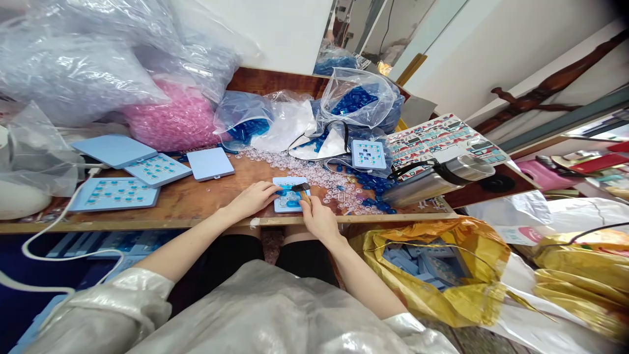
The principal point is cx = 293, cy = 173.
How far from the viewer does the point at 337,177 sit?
48.2cm

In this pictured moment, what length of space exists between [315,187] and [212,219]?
11.10 inches

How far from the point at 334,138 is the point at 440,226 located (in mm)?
499

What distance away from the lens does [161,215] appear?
35.4cm

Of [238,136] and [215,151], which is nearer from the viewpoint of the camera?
[215,151]

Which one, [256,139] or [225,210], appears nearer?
[225,210]

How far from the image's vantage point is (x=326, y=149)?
0.521 meters

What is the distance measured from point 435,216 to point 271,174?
511mm

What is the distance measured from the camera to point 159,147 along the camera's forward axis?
1.432 ft

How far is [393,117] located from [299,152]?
0.348 metres

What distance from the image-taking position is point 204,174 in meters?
0.409

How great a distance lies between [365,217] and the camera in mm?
408

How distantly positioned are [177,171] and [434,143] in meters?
0.749

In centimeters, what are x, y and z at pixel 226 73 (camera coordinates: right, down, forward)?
(-21.8, -43.1, 50.6)

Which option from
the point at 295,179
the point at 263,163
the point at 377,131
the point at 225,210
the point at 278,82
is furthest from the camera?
the point at 278,82

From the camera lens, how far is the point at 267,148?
50.7cm

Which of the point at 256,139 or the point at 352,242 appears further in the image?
the point at 352,242

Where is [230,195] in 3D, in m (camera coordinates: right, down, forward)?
(-0.163, 0.079, 0.409)

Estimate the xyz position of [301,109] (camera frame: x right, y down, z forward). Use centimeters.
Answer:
(3.3, -31.8, 58.8)

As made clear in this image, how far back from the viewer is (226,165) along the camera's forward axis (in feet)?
1.446

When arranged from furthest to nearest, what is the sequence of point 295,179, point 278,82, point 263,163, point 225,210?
1. point 278,82
2. point 263,163
3. point 295,179
4. point 225,210

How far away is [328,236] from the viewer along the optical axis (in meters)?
0.292

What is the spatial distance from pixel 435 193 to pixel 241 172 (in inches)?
19.46
